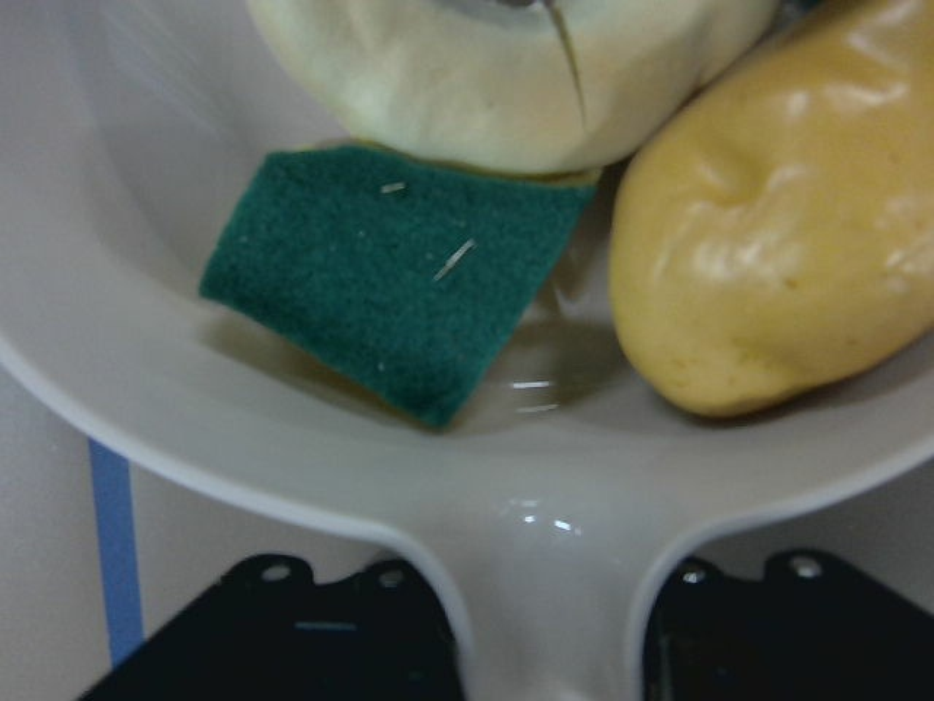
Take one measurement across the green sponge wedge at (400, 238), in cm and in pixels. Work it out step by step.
Actual size ≈ 6.3 cm
Opposite edges: (265, 161), (522, 309)
Size in the image = √((522 − 265)² + (309 − 161)²) = 297 px
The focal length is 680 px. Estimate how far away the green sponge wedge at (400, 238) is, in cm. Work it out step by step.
Depth = focal length × actual size ÷ size in the image = 680 × 6.3 ÷ 297 = 14.4 cm
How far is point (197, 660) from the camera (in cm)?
8.8
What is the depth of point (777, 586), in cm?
10.2
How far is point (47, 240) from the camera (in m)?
0.143
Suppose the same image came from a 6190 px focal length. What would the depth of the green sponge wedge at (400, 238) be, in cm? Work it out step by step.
Depth = focal length × actual size ÷ size in the image = 6190 × 6.3 ÷ 297 = 131.3 cm
